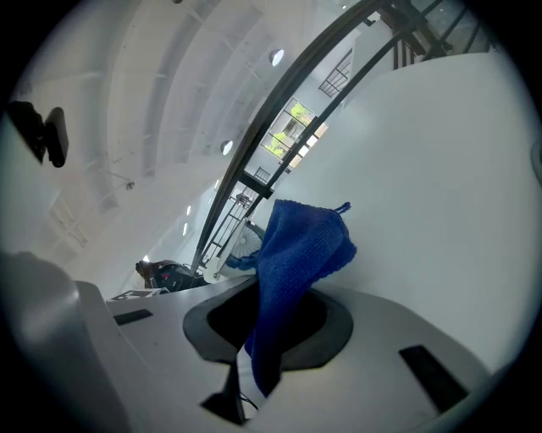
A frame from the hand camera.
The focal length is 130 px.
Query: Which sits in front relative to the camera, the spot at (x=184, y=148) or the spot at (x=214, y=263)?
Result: the spot at (x=214, y=263)
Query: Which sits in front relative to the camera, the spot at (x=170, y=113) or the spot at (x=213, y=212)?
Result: the spot at (x=213, y=212)
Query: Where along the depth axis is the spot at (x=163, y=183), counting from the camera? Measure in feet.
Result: 10.5 ft
